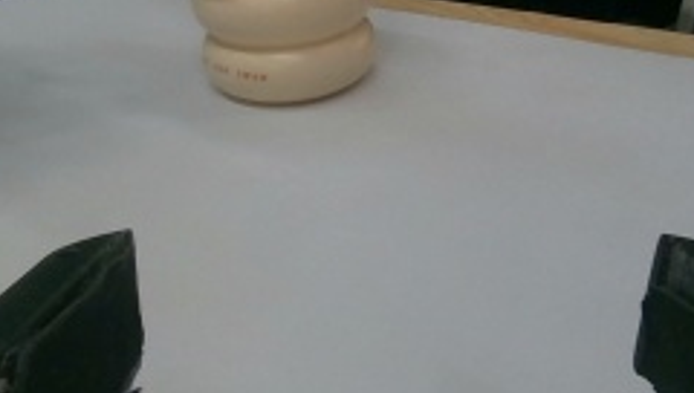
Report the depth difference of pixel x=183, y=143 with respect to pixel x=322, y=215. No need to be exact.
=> 0.06 meters
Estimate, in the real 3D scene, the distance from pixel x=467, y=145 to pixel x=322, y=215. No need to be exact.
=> 0.09 meters
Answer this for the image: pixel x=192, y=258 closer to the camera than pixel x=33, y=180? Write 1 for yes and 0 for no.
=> 1
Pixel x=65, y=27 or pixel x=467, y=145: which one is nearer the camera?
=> pixel x=467, y=145
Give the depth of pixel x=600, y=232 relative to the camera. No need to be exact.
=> 0.25 meters
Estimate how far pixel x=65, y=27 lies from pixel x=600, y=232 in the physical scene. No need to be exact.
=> 0.43 meters
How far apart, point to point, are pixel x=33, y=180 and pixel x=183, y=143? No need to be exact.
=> 0.07 meters
